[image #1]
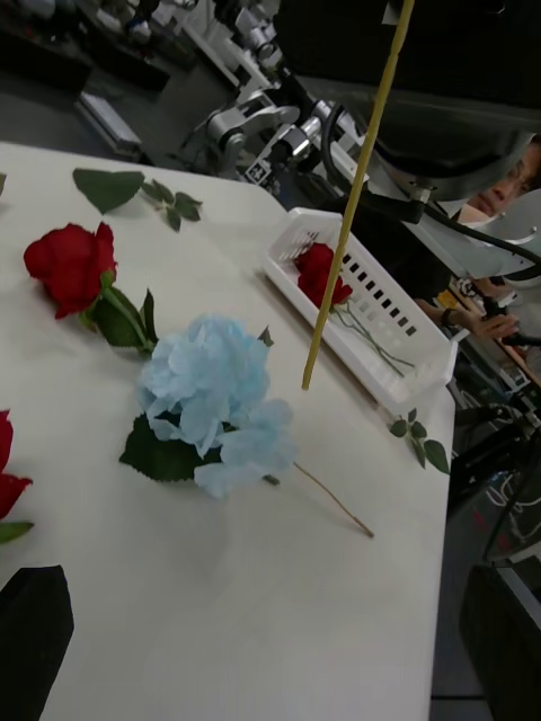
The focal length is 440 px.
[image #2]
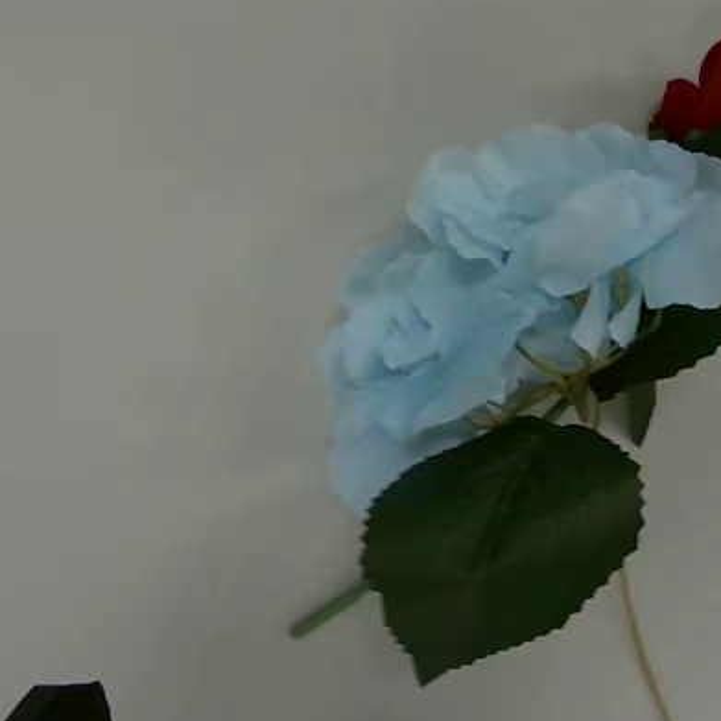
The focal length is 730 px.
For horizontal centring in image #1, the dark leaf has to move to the right.
